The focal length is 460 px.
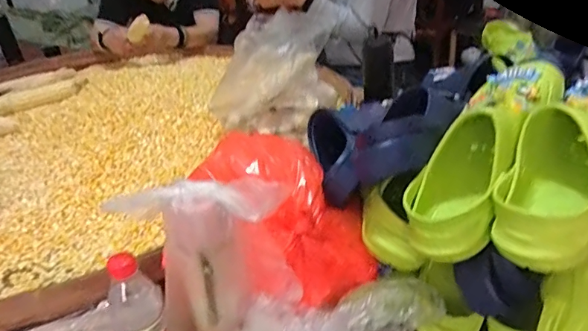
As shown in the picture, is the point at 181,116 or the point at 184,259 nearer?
the point at 184,259

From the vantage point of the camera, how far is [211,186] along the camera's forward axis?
0.497m

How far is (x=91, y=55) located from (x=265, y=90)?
1.066 meters

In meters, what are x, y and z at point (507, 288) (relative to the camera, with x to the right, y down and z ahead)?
(0.242, 0.140, 0.520)

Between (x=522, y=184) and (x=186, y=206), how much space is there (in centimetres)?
37.3

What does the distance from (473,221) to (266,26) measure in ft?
1.865

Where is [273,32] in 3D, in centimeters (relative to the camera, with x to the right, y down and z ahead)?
(-4.0, -26.1, 90.0)

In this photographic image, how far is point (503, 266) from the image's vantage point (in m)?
0.517

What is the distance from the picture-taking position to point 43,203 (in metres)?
0.898

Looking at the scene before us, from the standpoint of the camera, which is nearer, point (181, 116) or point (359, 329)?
point (359, 329)

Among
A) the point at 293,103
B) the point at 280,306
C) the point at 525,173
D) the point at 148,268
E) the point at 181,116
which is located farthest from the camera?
the point at 181,116

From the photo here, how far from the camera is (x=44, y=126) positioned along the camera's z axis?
1139 millimetres

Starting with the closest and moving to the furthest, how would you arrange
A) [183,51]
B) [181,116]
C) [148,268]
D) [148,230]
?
[148,268] < [148,230] < [181,116] < [183,51]

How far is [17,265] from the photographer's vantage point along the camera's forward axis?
2.587 ft

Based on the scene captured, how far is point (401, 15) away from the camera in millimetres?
1453

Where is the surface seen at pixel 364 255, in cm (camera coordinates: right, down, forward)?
(9.5, 12.1, 62.0)

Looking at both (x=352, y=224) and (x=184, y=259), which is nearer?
(x=184, y=259)

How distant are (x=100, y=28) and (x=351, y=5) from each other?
0.911 meters

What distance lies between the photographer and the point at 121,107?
1.151 m

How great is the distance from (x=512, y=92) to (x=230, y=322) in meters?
0.449

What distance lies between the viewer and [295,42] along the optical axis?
91.3cm

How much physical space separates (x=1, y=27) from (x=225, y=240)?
213.1 centimetres

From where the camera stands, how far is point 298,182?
0.615 meters
